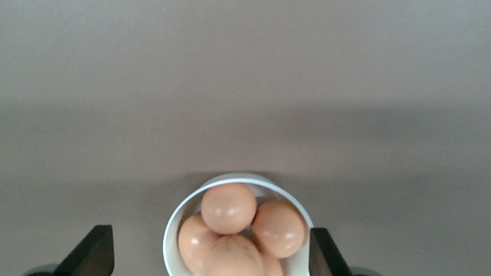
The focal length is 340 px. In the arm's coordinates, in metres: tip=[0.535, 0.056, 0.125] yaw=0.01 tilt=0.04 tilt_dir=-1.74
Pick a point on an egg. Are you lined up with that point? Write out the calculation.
Egg: pixel (228, 207)
Where the gripper would land: (223, 158)
Offset right in the image: about 0.005 m
Offset up in the image: about -0.022 m
Image right, in the arm's axes = (cos(yaw), sin(yaw)) = (cos(0.01), sin(0.01)) = (1.000, 0.010)
Image up, in the arm's axes = (-sin(yaw), cos(yaw)) = (-0.010, 1.000)
Move = offset right * image right + offset up * image up = 0.005 * (1.000, 0.010) + (-0.022) * (-0.010, 1.000) = (0.005, -0.022) m
Target = tip + move = (0.535, 0.056) + (0.005, -0.022) = (0.540, 0.034) m
Length of the move = sqrt(0.005^2 + (-0.022)^2) = 0.023 m
Lined up (within 0.02 m)? 0.023 >= 0.02, so no
